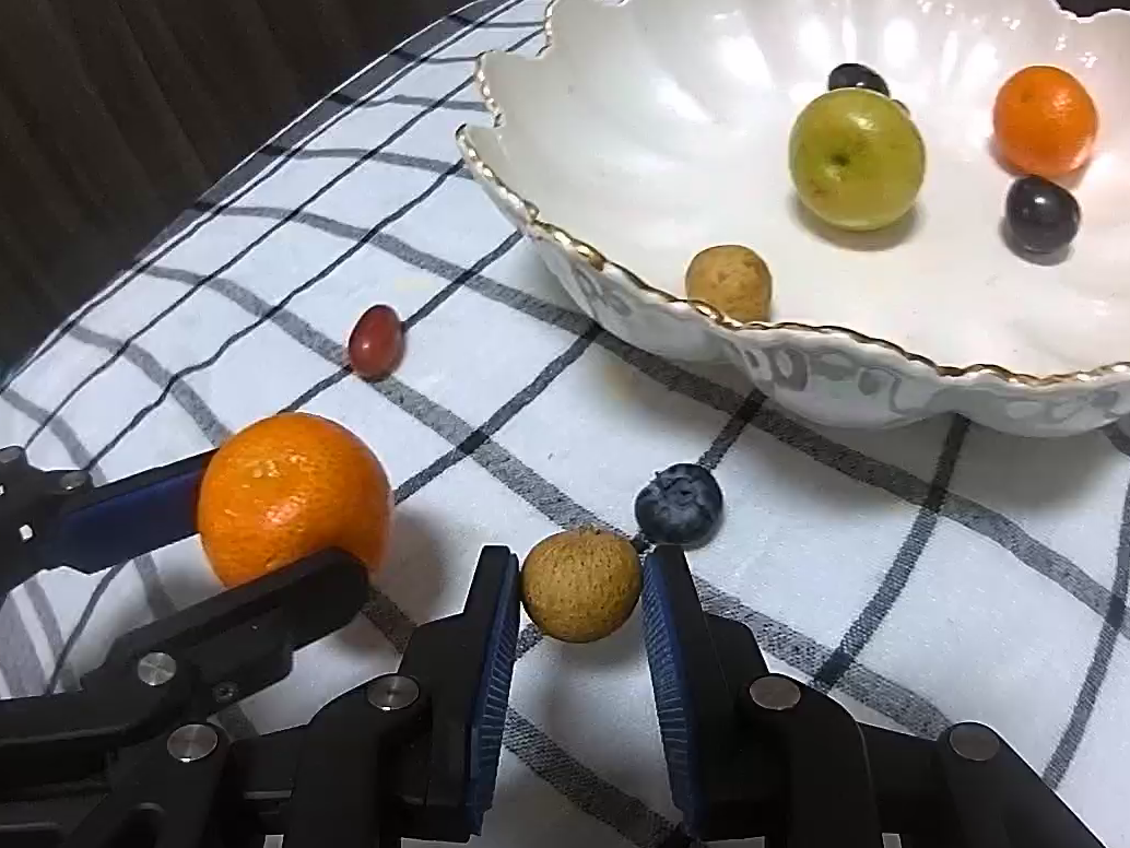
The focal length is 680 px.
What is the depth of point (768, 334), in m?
0.116
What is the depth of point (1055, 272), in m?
0.187
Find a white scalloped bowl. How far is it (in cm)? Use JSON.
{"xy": [633, 151], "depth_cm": 26.0}
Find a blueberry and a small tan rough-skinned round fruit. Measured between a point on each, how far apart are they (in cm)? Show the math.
Blueberry: pixel (681, 501), depth ≈ 16.1 cm
Small tan rough-skinned round fruit: pixel (584, 575), depth ≈ 11.8 cm
Difference across the image ≈ 2.5 cm
Depth difference = 16.1 - 11.8 = 4.3 cm
Straight-line distance = sqrt(difference across the image^2 + depth difference^2) = sqrt(2.5^2 + 4.3^2) = 5.0 cm
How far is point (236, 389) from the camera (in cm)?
23.5
